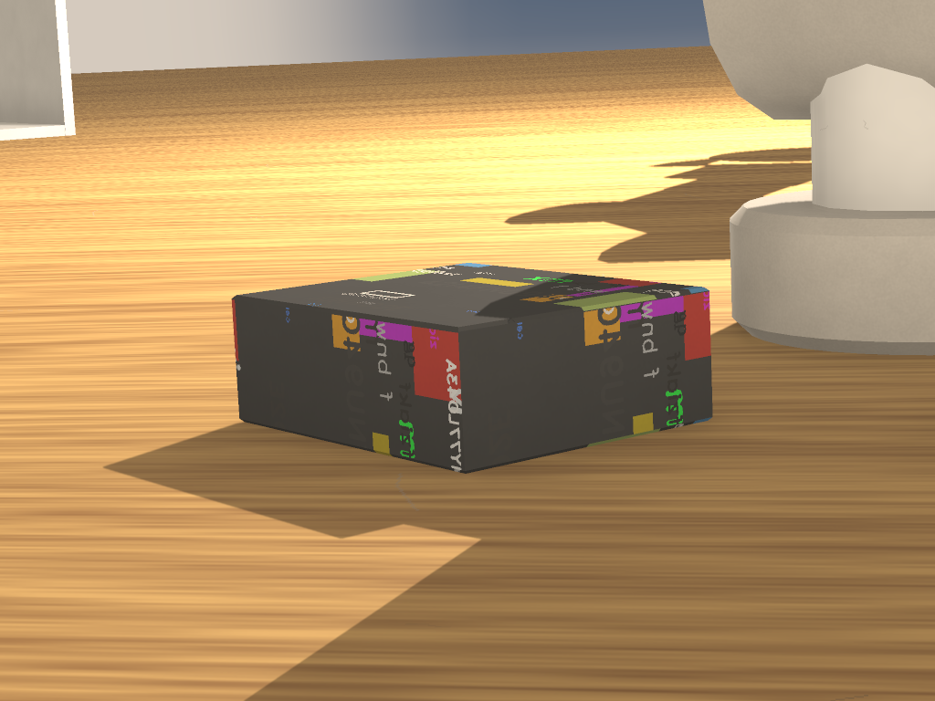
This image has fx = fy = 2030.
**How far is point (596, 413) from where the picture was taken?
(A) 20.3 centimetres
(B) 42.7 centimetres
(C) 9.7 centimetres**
B

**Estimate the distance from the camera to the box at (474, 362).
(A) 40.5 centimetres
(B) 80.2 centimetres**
A

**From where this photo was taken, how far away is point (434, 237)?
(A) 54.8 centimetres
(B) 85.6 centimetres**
B

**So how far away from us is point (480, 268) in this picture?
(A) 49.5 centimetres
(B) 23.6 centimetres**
A

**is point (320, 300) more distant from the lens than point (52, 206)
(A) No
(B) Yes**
A

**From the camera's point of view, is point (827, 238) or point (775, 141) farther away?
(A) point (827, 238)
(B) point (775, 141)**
B

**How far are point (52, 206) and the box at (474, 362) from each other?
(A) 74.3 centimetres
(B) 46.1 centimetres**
A

